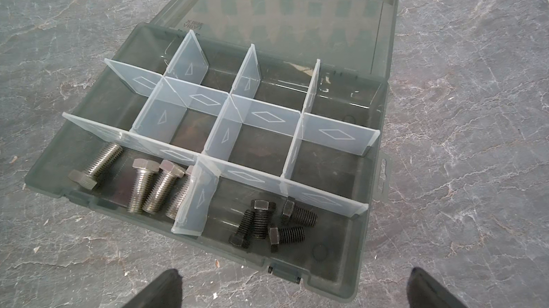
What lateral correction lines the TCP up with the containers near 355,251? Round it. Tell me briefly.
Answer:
From here, 5 cm to the right.
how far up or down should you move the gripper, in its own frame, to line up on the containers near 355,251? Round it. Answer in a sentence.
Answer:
The gripper should go 6 cm down.
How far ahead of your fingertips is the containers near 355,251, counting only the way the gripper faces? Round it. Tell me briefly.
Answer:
Around 7 cm forward.
